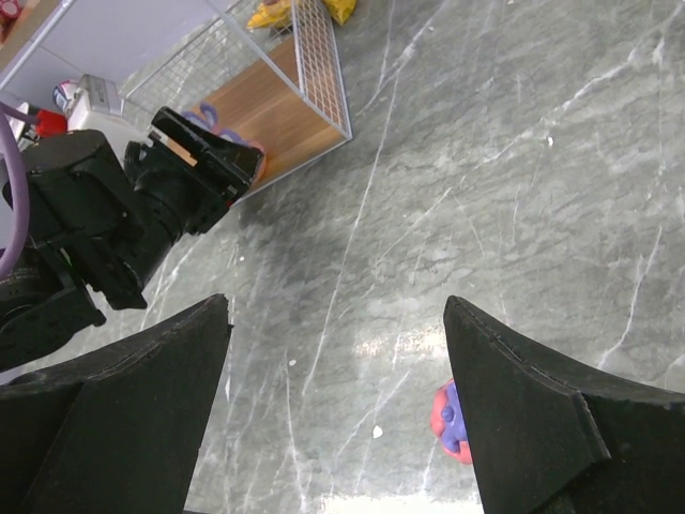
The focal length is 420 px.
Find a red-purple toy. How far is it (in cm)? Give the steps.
Position in the image: (450, 420)
Edge pixels: (439, 389), (455, 458)
Size in the image = √((455 - 439)² + (458 - 389)²) = 71 px
Actual size ≈ 4.6 cm
Distance = focal length × actual size / size in the image = 420 × 4.6 / 71 = 27.2 cm
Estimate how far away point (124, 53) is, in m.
0.756
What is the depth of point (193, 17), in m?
0.696
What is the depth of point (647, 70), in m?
0.300
